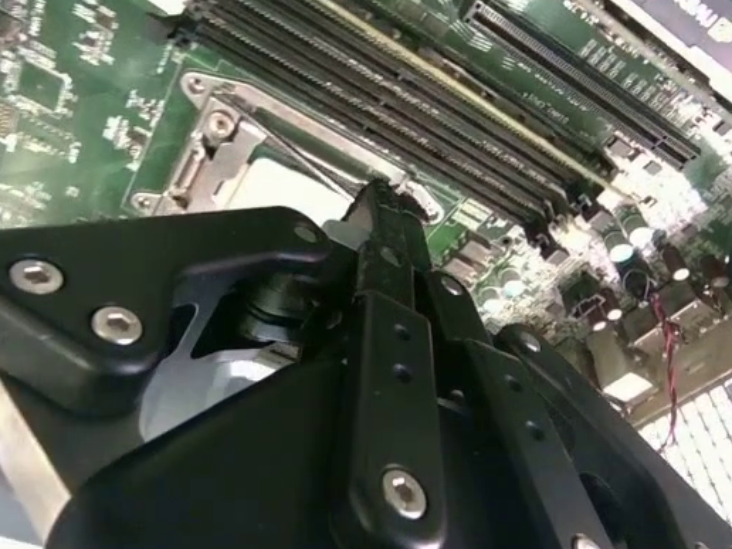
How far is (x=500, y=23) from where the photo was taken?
153 millimetres

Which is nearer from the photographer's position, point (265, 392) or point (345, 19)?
point (265, 392)

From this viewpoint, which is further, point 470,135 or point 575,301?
point 575,301

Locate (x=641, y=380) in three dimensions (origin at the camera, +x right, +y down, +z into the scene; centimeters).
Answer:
(10.9, 4.2, 22.7)

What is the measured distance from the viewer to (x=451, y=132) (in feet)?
0.603

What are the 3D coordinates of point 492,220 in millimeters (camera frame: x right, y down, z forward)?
(47, -20, 211)

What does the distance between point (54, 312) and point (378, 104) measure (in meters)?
0.132

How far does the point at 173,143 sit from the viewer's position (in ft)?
0.636

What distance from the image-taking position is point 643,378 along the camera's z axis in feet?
0.742

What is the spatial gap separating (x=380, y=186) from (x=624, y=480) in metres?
0.088

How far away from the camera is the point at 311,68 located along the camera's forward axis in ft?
0.557

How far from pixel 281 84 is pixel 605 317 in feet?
0.504

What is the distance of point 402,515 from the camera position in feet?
0.202

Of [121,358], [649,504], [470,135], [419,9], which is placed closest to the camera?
[121,358]

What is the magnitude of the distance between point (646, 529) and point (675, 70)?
0.251 feet

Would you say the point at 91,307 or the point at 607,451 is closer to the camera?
the point at 91,307

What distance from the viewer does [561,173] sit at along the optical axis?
19.0 centimetres

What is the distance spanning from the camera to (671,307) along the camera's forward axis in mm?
222

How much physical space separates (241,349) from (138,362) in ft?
0.126

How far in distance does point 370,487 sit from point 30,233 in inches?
2.19

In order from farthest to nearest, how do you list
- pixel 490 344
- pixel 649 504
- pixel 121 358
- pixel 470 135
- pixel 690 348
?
pixel 690 348, pixel 470 135, pixel 490 344, pixel 649 504, pixel 121 358

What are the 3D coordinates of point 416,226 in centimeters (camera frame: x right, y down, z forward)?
(1.3, -1.2, 14.4)

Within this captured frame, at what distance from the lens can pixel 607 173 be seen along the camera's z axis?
178 millimetres
